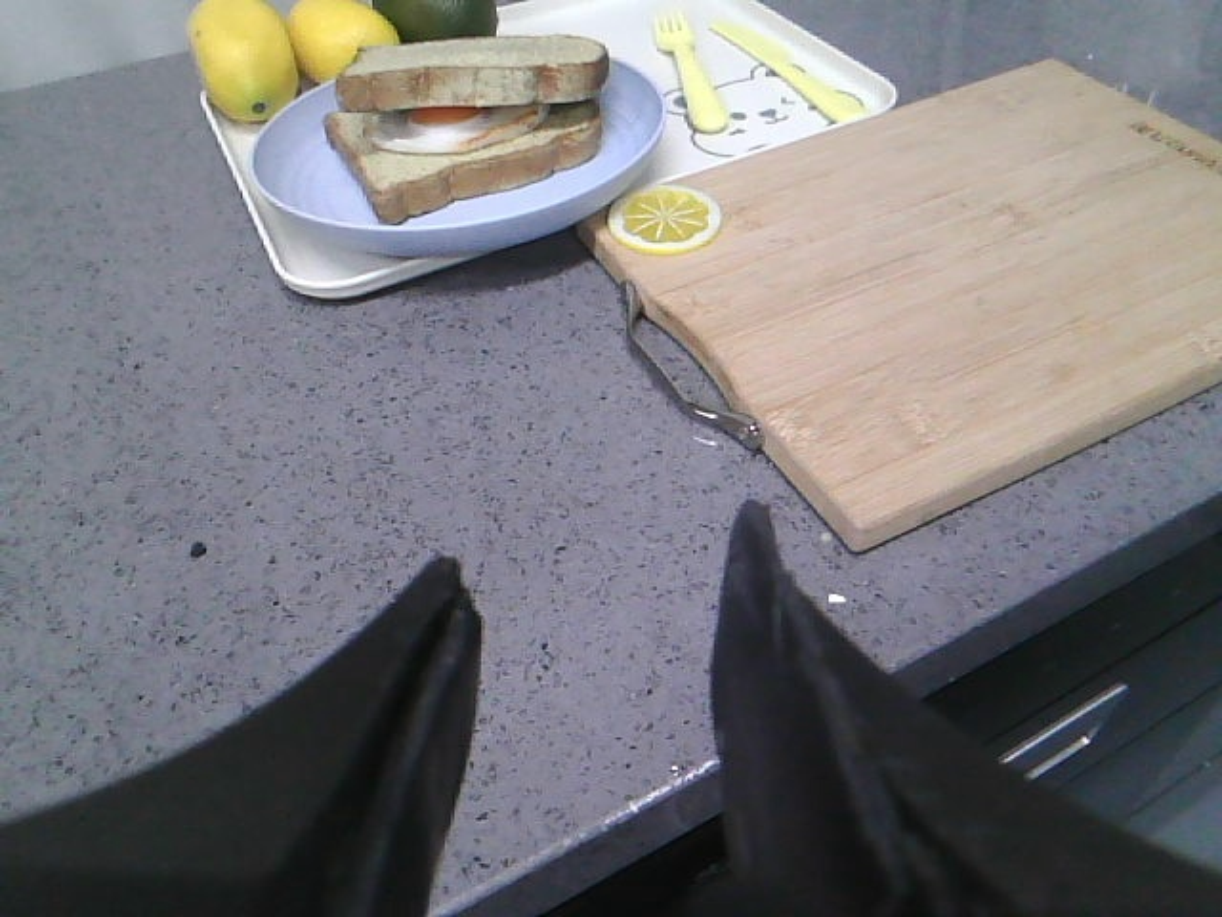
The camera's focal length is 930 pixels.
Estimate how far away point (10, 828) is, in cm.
6.3
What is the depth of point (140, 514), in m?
0.373
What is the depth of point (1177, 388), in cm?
38.5
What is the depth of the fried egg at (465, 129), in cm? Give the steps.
True size ≈ 8.8 cm
Edges: (371, 134), (535, 126)
Size in the image = √((535 - 371)² + (134 - 126)²) = 164 px
Depth = focal length · true size / size in the image = 930 · 8.8 / 164 = 49.9 cm
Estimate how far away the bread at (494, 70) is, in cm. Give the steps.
True size ≈ 13.9 cm
Edges: (338, 77), (609, 66)
Size in the image = √((609 - 338)² + (77 - 66)²) = 271 px
Depth = focal length · true size / size in the image = 930 · 13.9 / 271 = 47.7 cm
